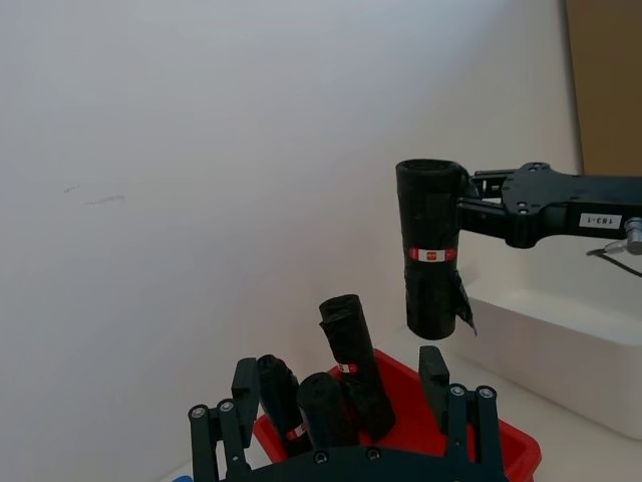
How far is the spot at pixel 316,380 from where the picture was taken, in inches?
12.5
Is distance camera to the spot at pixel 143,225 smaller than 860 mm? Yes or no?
yes
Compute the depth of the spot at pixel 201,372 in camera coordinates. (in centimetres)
50.7
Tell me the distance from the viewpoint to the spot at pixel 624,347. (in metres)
0.316
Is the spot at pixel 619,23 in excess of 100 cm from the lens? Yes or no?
no
